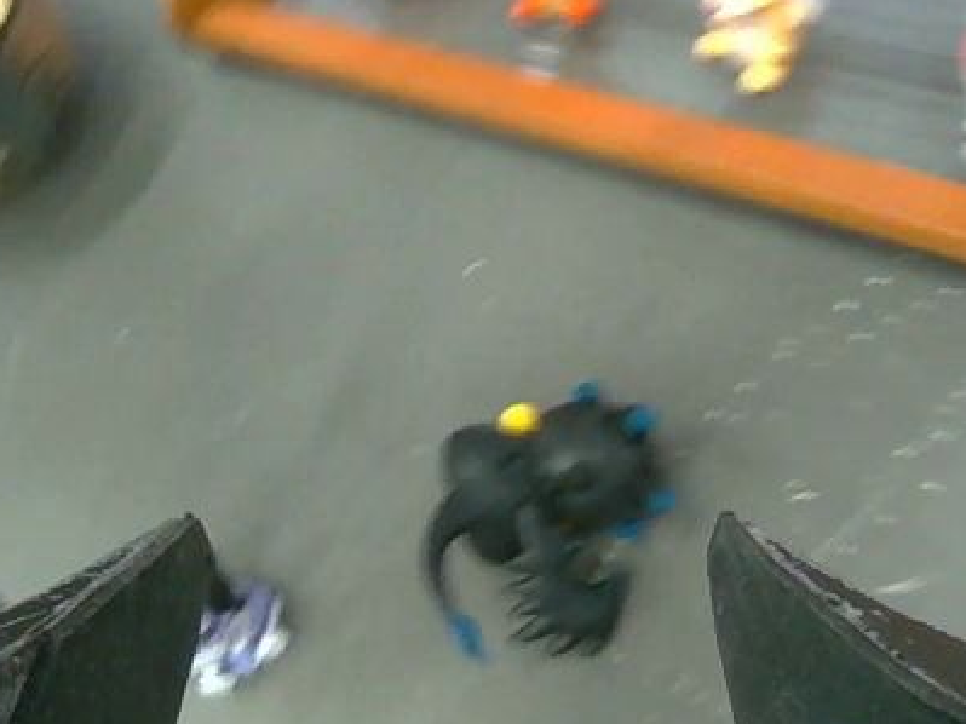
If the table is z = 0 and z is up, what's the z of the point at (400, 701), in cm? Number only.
0.0

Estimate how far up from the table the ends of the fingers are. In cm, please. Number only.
13.3

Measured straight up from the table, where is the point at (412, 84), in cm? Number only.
2.3

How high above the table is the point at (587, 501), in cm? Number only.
2.6

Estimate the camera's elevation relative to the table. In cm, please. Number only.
27.1

